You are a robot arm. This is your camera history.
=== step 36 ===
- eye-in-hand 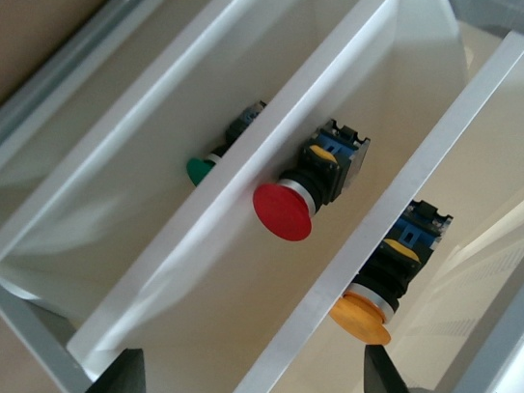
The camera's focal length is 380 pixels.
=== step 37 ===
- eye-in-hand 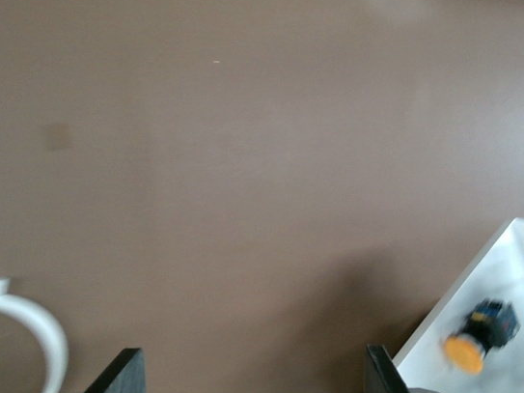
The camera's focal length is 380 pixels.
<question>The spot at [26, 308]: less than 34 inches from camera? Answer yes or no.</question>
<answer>yes</answer>
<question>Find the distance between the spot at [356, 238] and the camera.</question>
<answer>about 22.7 inches</answer>
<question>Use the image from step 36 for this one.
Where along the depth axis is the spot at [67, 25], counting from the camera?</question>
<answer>about 9.4 inches</answer>
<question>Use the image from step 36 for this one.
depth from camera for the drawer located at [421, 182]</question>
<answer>about 6.6 inches</answer>
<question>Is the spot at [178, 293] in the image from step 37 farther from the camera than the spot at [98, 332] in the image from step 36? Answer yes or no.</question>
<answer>yes</answer>
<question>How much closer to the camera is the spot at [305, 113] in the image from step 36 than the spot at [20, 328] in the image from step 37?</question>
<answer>8.4 inches</answer>
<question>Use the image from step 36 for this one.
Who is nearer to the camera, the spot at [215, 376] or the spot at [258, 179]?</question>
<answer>the spot at [258, 179]</answer>
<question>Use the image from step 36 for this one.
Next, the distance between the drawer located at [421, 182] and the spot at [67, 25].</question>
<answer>about 8.9 inches</answer>
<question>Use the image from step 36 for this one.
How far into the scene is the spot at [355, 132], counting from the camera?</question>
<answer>about 9.0 inches</answer>
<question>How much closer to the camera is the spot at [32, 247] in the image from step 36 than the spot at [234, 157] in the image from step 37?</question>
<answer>11.8 inches</answer>
